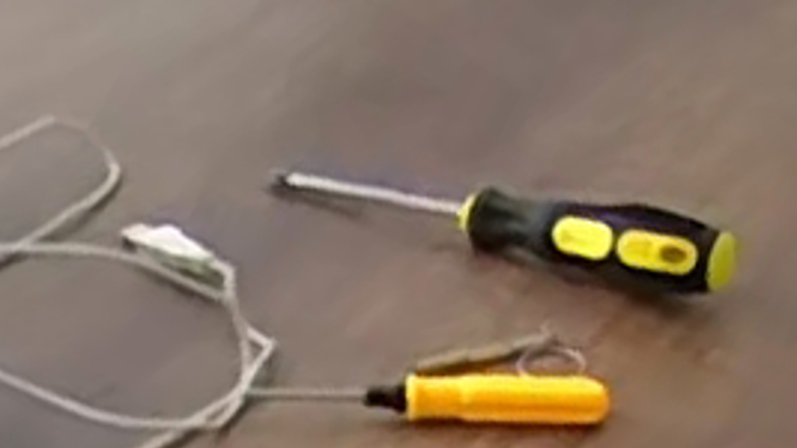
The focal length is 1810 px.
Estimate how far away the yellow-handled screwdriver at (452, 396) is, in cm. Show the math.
Edges: (251, 398), (611, 398)
Physical span across the view ≈ 12.7 cm
Apparent span = 611 - 251 = 360 px
Distance from the camera = focal length * physical span / apparent span = 1810 * 12.7 / 360 = 63.9 cm
